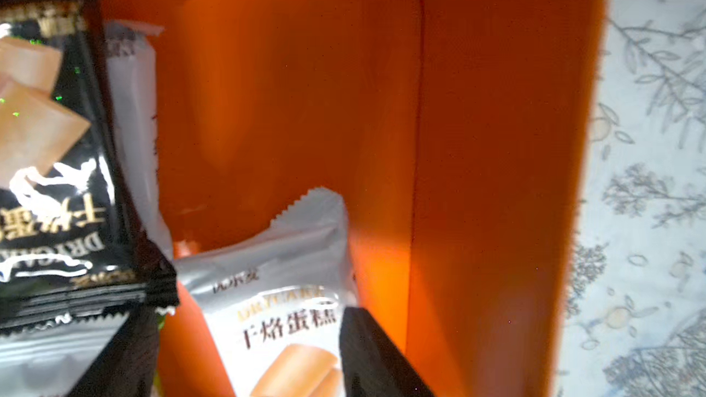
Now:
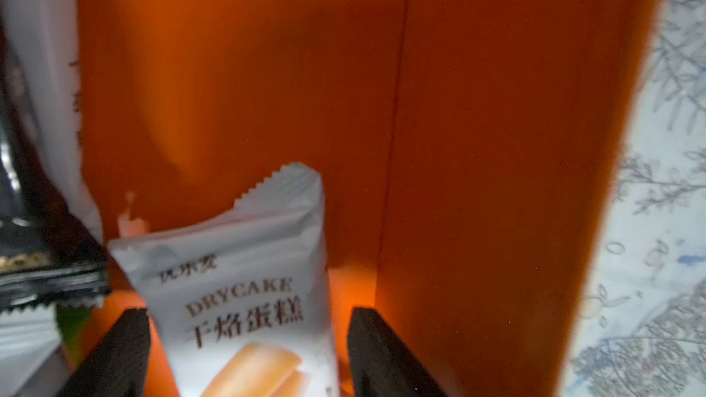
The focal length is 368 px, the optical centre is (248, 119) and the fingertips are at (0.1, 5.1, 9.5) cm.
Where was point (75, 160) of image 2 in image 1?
[154, 194]
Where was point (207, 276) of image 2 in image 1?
[251, 286]
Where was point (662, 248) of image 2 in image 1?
[686, 260]
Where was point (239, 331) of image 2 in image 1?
[281, 334]
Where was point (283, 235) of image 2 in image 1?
[313, 249]
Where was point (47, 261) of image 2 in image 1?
[134, 276]
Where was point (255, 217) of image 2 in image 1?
[288, 235]
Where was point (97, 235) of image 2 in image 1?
[168, 254]
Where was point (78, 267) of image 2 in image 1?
[155, 281]
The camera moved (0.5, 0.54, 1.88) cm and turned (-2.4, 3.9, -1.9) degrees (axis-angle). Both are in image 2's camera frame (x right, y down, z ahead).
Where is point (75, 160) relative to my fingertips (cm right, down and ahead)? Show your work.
In image 1: (154, 194)
Lens distortion: small
With the camera's turn undone = (154, 194) rotated by (2.4, -3.9, 1.9) degrees = (125, 176)
Parallax in x = 125 - 75 = 50 px
Pixels from centre = 125 - 248 = -123 px
Depth = (focal length · move right - pixels from centre · move ahead) / parallax = (368 · 0.5 - (-123) · 1.88) / 50 = (184 - (-231.24)) / 50 = 415.24 / 50 = 8.3 cm
Right of the camera = (x - centre x) · depth / focal length = (75 - 248) · 8.3 / 368 = -3.9 cm
Down from the camera = (y - centre y) · depth / focal length = (160 - 119) · 8.3 / 368 = 0.9 cm
Offset = (right, down, depth) - fingertips = (-3.9, 0.9, 8.3) - (0.1, 5.1, 9.5) = (-4.0, -4.2, -1.2) cm
Between the fingers? no
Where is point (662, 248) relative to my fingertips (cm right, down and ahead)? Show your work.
In image 1: (686, 260)
Lens distortion: small
With the camera's turn undone = (686, 260) rotated by (2.4, -3.9, 1.9) degrees = (620, 246)
Parallax in x = 620 - 662 = -42 px
Pixels from centre = 620 - 248 = 372 px
Depth = (focal length · move right - pixels from centre · move ahead) / parallax = (368 · 0.5 - 372 · 1.88) / (-42) = (184 - 699.36) / (-42) = -515.36 / (-42) = 12.3 cm
Right of the camera ≈ 13.9 cm
Down from the camera ≈ 4.0 cm
Offset = (right, down, depth) - fingertips = (13.9, 4.0, 12.3) - (0.1, 5.1, 9.5) = (13.8, -1.1, 2.8) cm
Between the fingers? no
